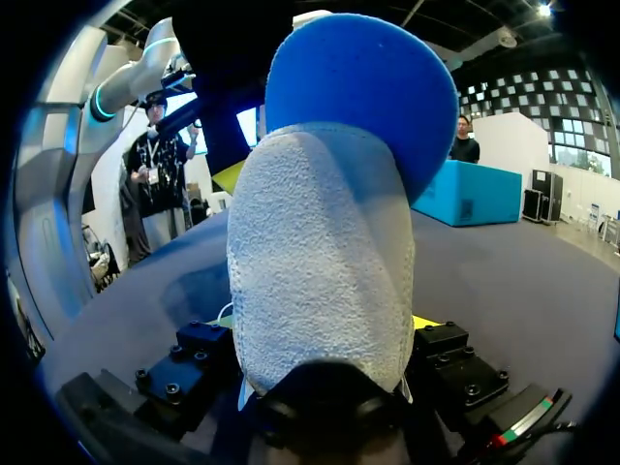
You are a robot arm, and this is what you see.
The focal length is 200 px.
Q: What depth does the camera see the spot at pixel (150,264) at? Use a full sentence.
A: Relative to the camera, the spot at pixel (150,264) sits at a depth of 26.1 cm.
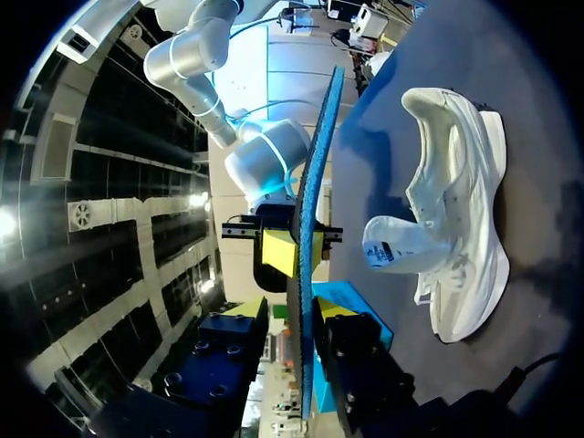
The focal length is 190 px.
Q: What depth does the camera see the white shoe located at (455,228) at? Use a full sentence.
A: Relative to the camera, the white shoe located at (455,228) sits at a depth of 11.2 cm.
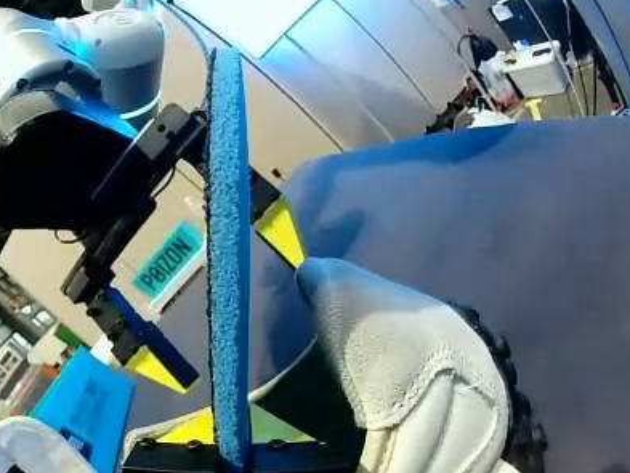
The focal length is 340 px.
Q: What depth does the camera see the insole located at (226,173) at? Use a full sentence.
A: Relative to the camera, the insole located at (226,173) sits at a depth of 7.0 cm.
